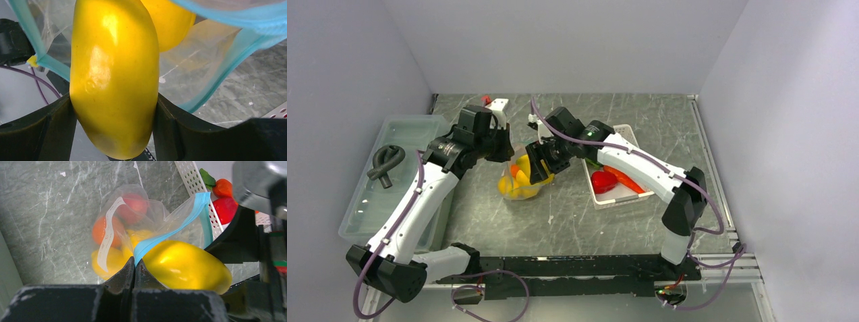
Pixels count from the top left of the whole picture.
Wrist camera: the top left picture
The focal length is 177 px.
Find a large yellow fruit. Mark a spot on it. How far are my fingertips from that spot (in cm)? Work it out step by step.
Where the fingertips would meet: pixel (115, 93), depth: about 14.9 cm
Large yellow fruit: pixel (115, 67), depth: about 9.5 cm
Forward = object depth - fingertip depth = 9.5 - 14.9 = -5.4 cm
Right of the fingertips: about 0.2 cm
Down from the fingertips: about -2.0 cm
Distance = sqrt(forward^2 + right^2 + down^2) = sqrt((-5.4)^2 + 0.2^2 + (-2.0)^2) = 5.8 cm
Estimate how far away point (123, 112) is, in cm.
10.2
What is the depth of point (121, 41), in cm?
9.3
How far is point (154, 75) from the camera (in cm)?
10.5
